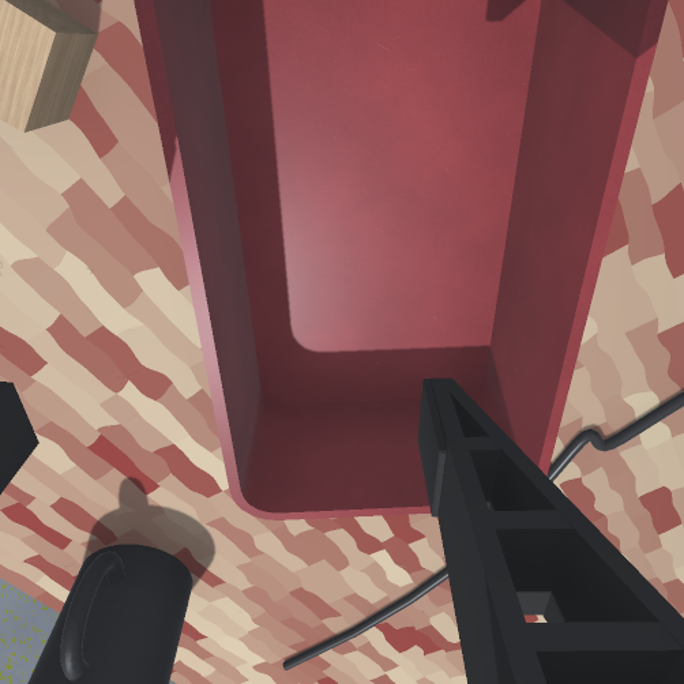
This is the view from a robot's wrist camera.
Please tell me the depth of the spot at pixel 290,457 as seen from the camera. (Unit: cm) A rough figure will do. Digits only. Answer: 24
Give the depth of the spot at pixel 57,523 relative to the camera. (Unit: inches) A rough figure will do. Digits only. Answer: 13
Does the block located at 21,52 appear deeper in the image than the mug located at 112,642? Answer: nope
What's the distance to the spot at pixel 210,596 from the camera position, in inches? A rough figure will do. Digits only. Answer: 14
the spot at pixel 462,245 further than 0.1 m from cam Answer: yep
